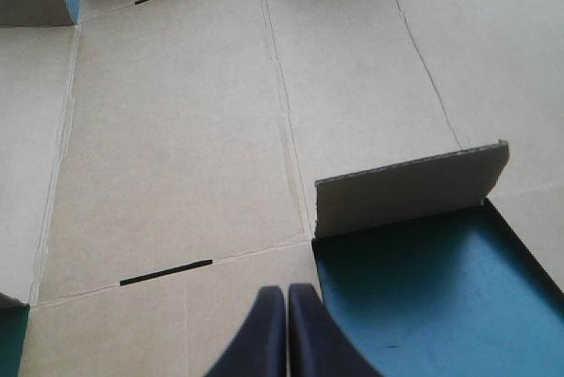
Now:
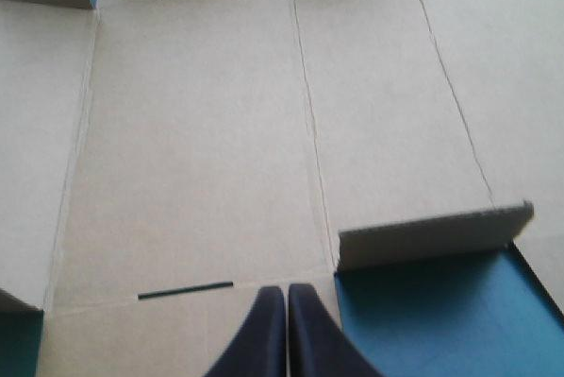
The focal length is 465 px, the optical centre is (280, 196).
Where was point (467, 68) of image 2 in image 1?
[436, 38]
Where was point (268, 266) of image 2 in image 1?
[246, 243]
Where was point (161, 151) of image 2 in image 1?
[140, 145]
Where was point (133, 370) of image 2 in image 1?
[115, 353]
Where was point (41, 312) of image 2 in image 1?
[27, 306]
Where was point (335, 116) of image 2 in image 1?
[308, 96]
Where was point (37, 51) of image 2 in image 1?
[23, 66]
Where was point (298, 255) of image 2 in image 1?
[275, 229]
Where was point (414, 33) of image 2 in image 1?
[382, 12]
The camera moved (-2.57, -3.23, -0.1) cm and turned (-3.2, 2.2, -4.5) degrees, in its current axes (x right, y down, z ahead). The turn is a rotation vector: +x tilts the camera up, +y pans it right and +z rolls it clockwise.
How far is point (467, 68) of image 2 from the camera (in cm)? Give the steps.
In image 1: (436, 38)
Lens distortion: small
Without the rotation = (436, 38) rotated by (3.2, -2.2, 4.5) degrees = (432, 23)
Shift in y = 23 - 68 = -45 px
Pixels from centre = 23 - 196 = -173 px
Depth = (focal length * move down - pixels from centre * move ahead) / shift = (465 * (-3.23) - (-173) * (-0.1)) / (-45) = (-1501.95 - 17.3) / (-45) = -1519.25 / (-45) = 33.8 cm
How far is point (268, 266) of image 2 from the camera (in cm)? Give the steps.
In image 1: (246, 243)
Lens distortion: small
Without the rotation = (246, 243) rotated by (3.2, -2.2, 4.5) degrees = (226, 214)
Shift in y = 214 - 266 = -52 px
Pixels from centre = 214 - 196 = 18 px
Depth = (focal length * move down - pixels from centre * move ahead) / shift = (465 * (-3.23) - 18 * (-0.1)) / (-52) = (-1501.95 - (-1.8)) / (-52) = -1500.15 / (-52) = 28.8 cm
